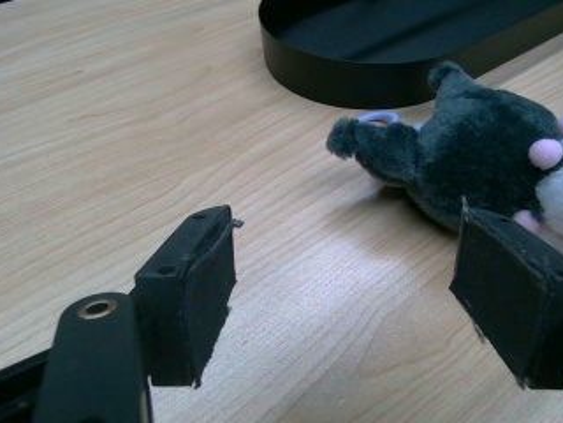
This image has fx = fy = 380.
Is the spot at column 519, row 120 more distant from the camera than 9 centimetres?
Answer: Yes.
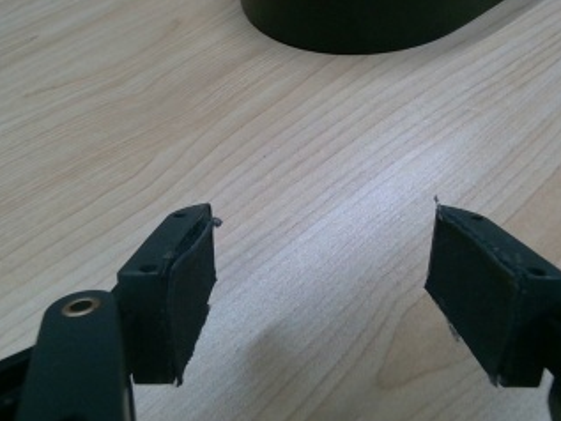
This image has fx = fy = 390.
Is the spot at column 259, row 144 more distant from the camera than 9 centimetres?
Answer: Yes.
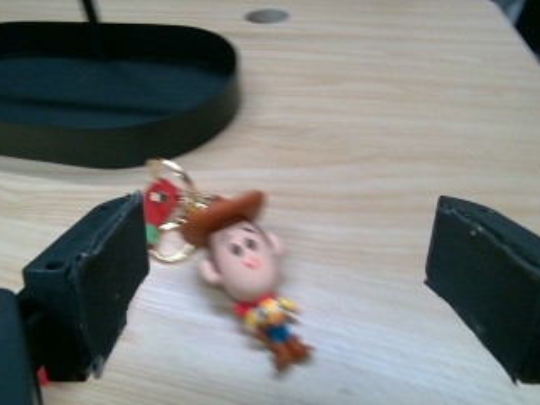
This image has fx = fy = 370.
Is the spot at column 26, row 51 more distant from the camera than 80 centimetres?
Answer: No.
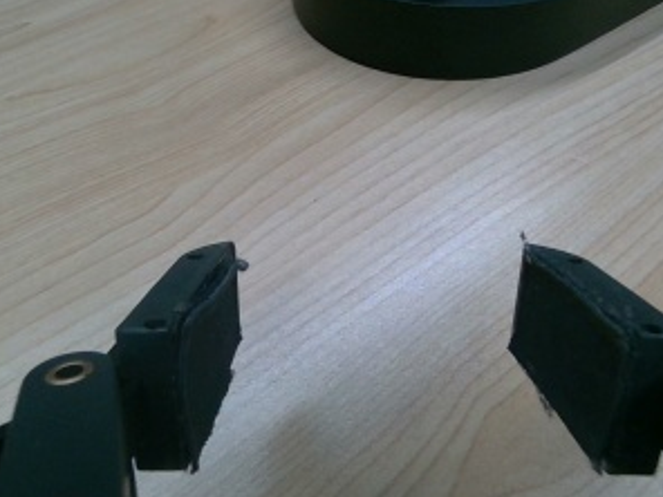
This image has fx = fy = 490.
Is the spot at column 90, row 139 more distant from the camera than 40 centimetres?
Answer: No.
